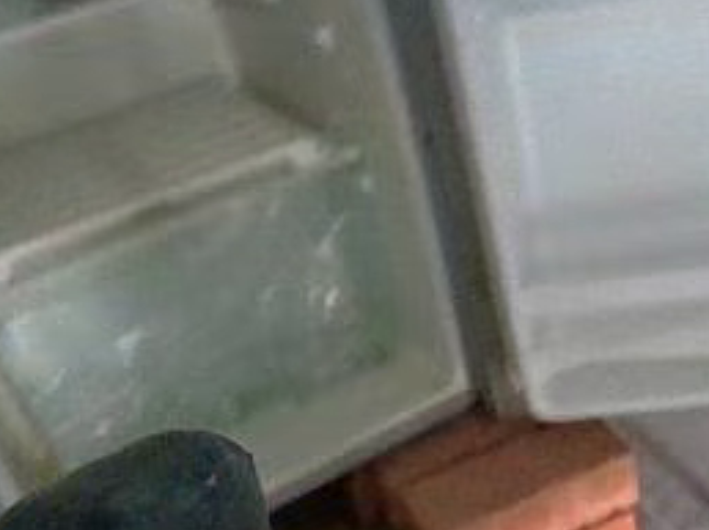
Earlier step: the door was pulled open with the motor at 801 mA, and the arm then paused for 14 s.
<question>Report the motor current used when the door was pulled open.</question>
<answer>The motor current was 801 mA.</answer>
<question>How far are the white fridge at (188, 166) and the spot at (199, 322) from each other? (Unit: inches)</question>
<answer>5.1 inches</answer>
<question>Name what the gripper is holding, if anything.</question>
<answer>Nothing that can be seen</answer>
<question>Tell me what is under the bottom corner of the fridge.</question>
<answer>A reddish-orange brick</answer>
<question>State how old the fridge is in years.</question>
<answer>I can't tell the fridge's age from the photo.</answer>
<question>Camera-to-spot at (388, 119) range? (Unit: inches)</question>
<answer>35.6 inches</answer>
